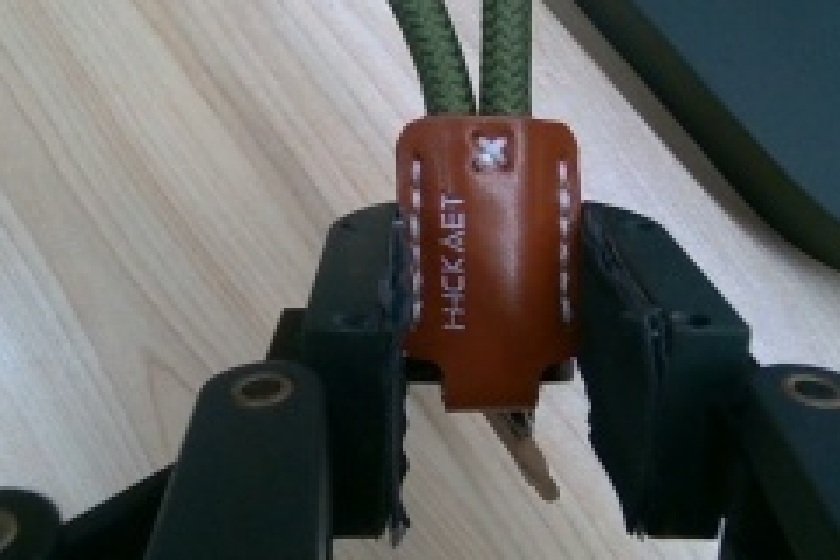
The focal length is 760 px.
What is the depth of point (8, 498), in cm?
5.9
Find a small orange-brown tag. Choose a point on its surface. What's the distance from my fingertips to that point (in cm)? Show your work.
Where the fingertips would meet: pixel (485, 267), depth ≈ 11.2 cm
Small orange-brown tag: pixel (484, 166), depth ≈ 9.3 cm
Ahead = object depth - fingertip depth = 9.3 - 11.2 = -1.9 cm
Right of the fingertips ≈ -0.2 cm
Down from the fingertips ≈ -1.3 cm
Distance = √(ahead² + right² + down²) = √((-1.9)² + (-0.2)² + (-1.3)²) = 2.3 cm
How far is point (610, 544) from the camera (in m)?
0.205
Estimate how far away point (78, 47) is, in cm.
23.8
